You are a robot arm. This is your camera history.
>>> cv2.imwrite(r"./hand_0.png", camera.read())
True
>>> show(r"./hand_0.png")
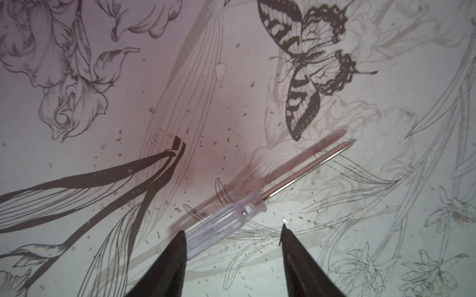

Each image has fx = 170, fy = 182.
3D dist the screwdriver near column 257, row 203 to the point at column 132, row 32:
0.137 m
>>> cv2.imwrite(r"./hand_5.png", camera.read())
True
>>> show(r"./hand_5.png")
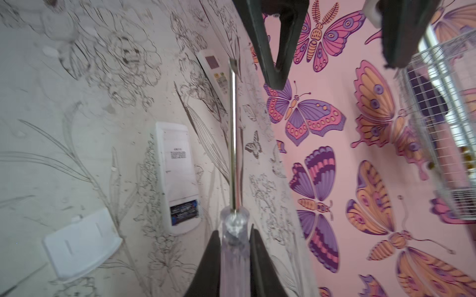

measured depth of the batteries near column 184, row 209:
0.229 m
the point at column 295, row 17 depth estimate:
0.135 m
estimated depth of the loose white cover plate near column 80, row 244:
0.154 m
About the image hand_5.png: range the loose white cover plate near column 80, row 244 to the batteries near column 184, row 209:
0.105 m
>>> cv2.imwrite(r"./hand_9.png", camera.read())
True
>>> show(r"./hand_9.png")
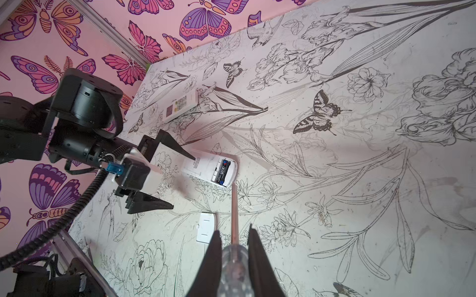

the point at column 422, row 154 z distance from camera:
0.207 m
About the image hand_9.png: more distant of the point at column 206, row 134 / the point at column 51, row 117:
the point at column 206, row 134
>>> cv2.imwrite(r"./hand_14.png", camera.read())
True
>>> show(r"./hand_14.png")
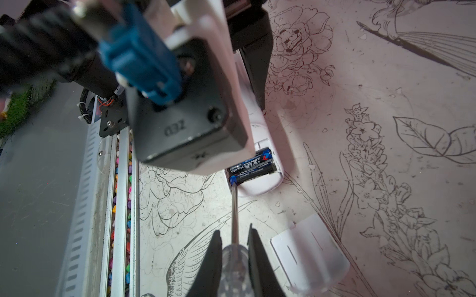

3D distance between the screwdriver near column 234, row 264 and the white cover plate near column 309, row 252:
0.096 m
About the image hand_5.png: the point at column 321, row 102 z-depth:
0.530 m
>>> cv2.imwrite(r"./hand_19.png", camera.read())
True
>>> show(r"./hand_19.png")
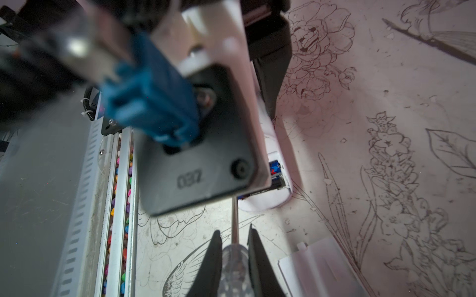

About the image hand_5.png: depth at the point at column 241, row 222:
0.085 m
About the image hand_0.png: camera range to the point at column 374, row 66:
0.109 m
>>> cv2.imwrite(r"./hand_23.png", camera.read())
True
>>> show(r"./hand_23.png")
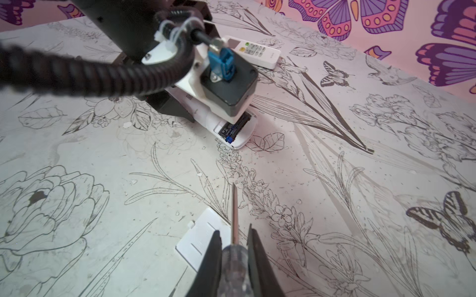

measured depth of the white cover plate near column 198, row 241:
0.164 m
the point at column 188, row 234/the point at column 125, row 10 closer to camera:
the point at column 125, row 10
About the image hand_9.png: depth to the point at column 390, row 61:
0.267 m
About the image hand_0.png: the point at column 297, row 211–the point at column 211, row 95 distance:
0.100 m
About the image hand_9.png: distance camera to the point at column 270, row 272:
0.061 m
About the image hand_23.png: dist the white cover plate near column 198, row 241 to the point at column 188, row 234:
0.012 m
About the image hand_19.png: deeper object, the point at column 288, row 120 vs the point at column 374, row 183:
the point at column 288, row 120
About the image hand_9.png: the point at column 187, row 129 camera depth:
0.464 m
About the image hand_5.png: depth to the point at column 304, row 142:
0.568 m
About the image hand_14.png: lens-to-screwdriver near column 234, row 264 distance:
0.072 m
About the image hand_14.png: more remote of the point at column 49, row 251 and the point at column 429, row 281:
the point at column 49, row 251
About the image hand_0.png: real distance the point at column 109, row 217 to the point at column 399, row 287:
0.228 m
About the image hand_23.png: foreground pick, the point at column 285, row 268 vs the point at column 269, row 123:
the point at column 285, row 268
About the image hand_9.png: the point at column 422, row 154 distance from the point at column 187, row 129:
0.447 m
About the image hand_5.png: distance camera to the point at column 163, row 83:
0.278 m
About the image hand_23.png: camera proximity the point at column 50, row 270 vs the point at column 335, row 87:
the point at column 50, row 270
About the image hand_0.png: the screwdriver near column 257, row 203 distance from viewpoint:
0.122 m
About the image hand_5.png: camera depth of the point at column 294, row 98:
0.577 m
